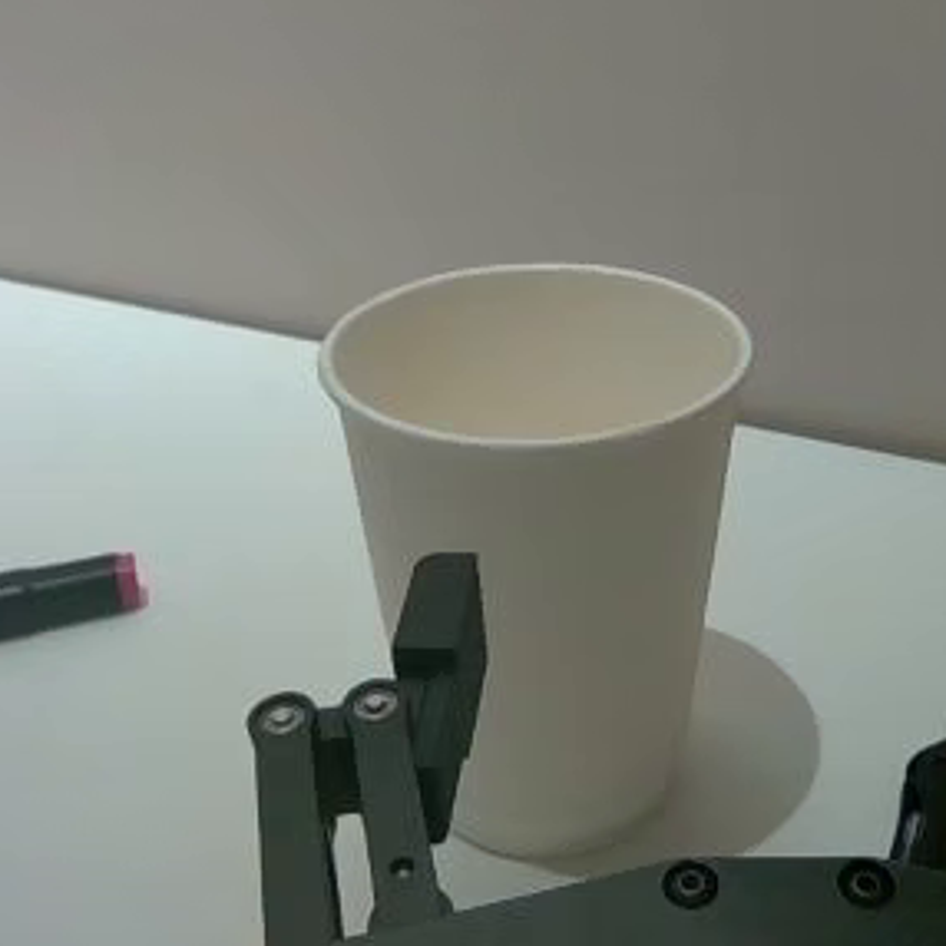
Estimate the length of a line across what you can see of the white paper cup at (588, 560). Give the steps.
True size ≈ 12.8 cm
Opposite edges: (511, 264), (652, 805)
Size in the image = √((652 - 511)² + (805 - 264)²) = 559 px
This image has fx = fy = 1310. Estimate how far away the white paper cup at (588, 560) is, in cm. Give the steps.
Depth = focal length × true size / size in the image = 1310 × 12.8 / 559 = 30.0 cm
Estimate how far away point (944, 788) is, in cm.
29.2
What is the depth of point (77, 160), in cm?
55.0
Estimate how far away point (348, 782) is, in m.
0.148
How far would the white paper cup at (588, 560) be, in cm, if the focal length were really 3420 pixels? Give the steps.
Depth = focal length × true size / size in the image = 3420 × 12.8 / 559 = 78.3 cm
